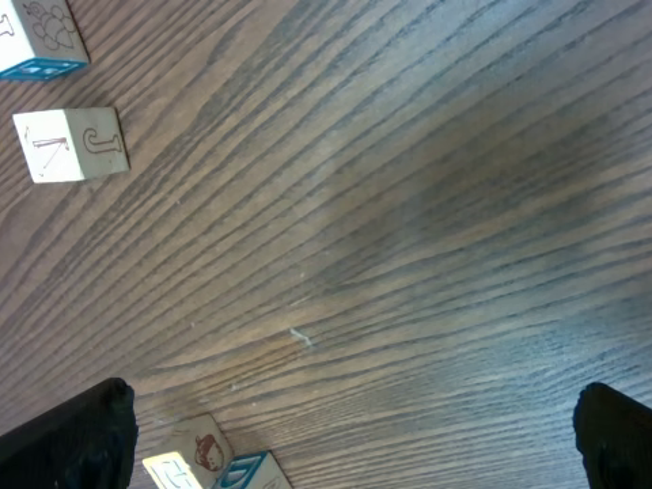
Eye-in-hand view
- In the approach direction, what's the distance between the fingertips and the lettered cube located at column 72, row 141?
- 11.7 centimetres
- Test item: indicate whether the lettered cube located at column 72, row 141 is located left or right of the gripper.
- Left
- In the end effector's frame, what's the up/down move from the current aim to the lettered cube located at column 72, row 141?
- 3.2 centimetres up
